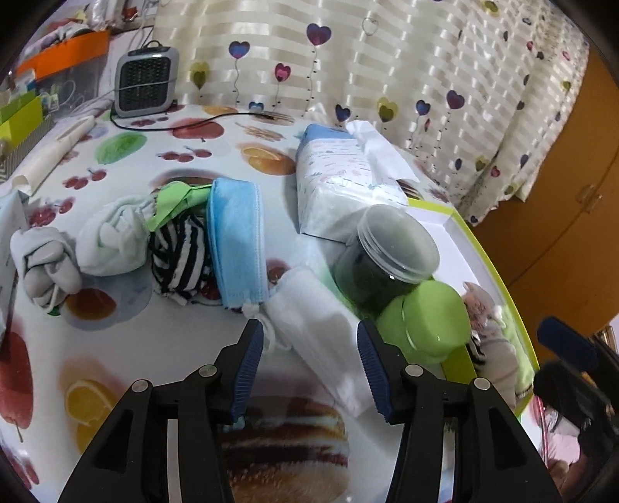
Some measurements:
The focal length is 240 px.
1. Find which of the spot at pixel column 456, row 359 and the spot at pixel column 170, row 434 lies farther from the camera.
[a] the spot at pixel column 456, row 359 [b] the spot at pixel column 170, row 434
a
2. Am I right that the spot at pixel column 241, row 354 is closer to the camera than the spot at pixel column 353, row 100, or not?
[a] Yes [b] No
a
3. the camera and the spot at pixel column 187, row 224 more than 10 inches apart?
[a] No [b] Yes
a
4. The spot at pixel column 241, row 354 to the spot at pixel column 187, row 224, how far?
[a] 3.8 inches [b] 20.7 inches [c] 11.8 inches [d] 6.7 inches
a
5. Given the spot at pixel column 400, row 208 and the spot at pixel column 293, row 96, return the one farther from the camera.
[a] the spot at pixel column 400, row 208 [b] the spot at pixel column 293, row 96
b
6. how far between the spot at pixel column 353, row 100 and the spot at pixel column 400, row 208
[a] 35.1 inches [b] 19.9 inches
b
